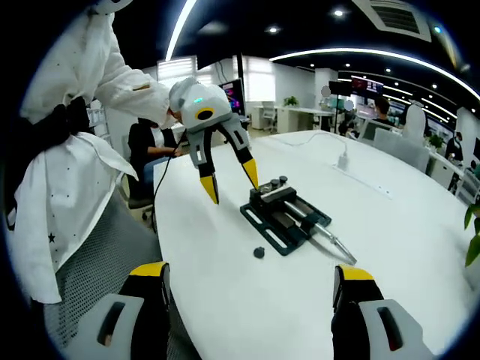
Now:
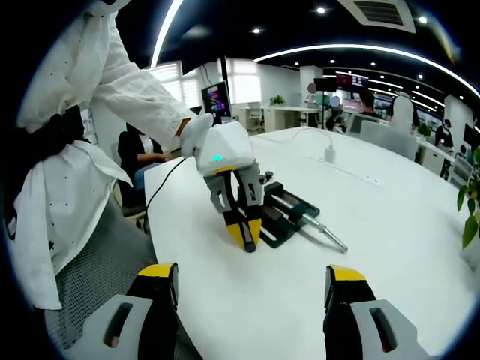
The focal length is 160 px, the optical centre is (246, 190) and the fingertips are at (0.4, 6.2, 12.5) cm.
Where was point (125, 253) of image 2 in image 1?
[129, 248]
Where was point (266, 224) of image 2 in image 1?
[277, 231]
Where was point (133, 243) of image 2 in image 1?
[138, 238]
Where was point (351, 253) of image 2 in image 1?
[359, 266]
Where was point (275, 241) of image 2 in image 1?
[285, 249]
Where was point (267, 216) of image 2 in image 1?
[279, 223]
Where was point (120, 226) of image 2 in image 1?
[124, 221]
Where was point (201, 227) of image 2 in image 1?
[209, 225]
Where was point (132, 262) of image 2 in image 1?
[135, 258]
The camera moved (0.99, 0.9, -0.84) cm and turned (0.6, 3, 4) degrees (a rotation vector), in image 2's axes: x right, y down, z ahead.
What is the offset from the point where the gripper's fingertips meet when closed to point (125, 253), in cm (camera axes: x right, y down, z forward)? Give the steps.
Match in image 1: (129, 248)
Lens distortion: too large to triangulate
Depth ≈ 19.5 cm
Right of the camera ≈ -20.2 cm
Down from the camera ≈ 10.6 cm
Offset = (right, down, depth) − fingertips = (-20.2, 10.6, 19.5) − (0.4, 6.2, 12.5) = (-20.6, 4.4, 7.0) cm
If I closed now, would that point be between the fingertips? no
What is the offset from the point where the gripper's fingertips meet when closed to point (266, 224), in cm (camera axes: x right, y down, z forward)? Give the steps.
Match in image 1: (277, 231)
Lens distortion: small
Corrected for the turn = (277, 231) rotated by (-0.6, -3, -4) degrees = (271, 230)
Shift in y = 230 − 224 = 6 px, too small to triangulate
Depth ≈ 29.3 cm
Right of the camera ≈ 3.8 cm
Down from the camera ≈ 6.3 cm
Offset = (right, down, depth) − fingertips = (3.8, 6.3, 29.3) − (0.4, 6.2, 12.5) = (3.4, 0.1, 16.8) cm
If I closed now, would that point be between the fingertips? no
